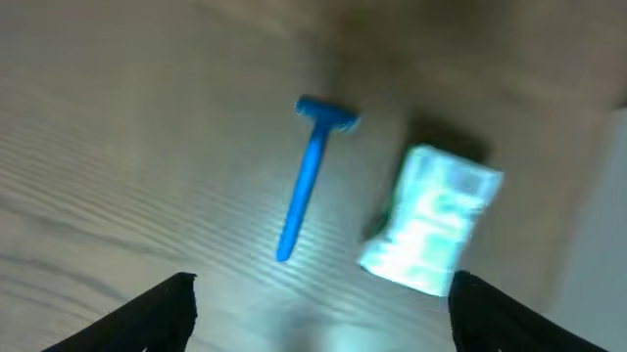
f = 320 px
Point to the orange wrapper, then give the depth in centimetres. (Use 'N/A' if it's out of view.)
N/A
